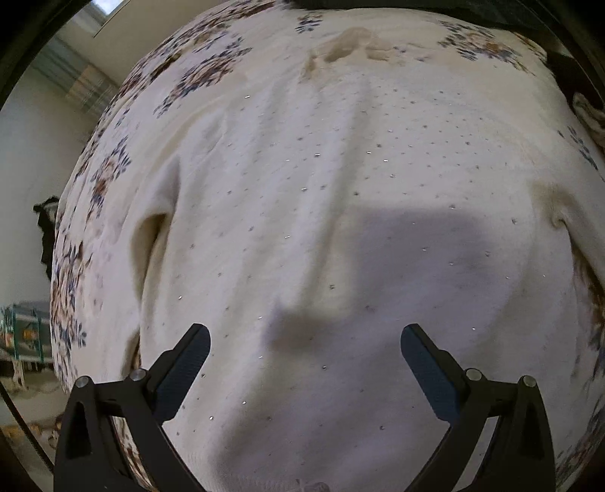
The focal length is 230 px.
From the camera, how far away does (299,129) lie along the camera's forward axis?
0.218 metres

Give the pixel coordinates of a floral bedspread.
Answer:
(200, 64)

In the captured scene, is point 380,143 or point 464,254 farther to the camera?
point 380,143

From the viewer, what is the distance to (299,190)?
199mm

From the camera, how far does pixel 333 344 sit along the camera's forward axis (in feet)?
0.536

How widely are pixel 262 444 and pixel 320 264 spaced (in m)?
0.174

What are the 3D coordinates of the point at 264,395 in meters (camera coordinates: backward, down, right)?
(-0.166, 0.119, -0.034)

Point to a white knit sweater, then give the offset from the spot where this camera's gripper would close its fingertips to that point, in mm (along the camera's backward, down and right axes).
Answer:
(321, 211), offset (-57, -69, 15)

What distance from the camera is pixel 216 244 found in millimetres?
211

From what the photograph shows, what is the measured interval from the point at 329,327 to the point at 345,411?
7.0 centimetres

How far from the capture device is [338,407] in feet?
0.488

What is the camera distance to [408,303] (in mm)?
155

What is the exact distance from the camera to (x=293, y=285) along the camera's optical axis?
18.0 centimetres

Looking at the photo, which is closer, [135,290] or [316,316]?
[316,316]

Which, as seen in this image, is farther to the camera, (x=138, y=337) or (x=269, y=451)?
(x=138, y=337)

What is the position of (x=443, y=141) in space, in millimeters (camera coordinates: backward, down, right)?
(-173, -108, 133)

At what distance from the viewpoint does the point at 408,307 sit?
0.154 metres

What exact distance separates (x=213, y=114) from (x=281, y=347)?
318 millimetres

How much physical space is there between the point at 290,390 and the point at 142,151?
1.450 ft
